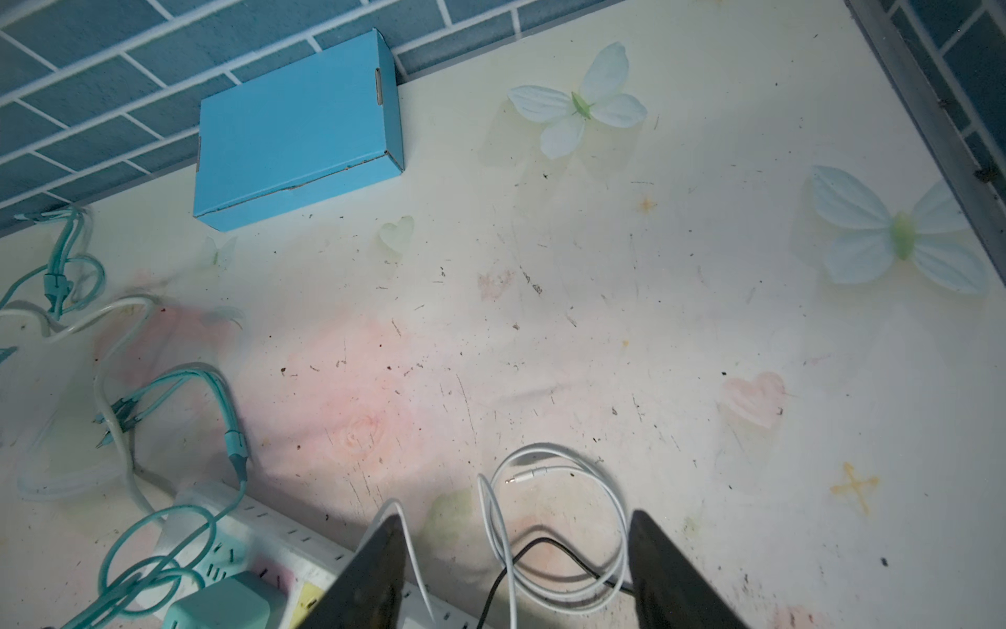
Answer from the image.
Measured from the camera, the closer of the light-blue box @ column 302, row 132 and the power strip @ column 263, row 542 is the power strip.
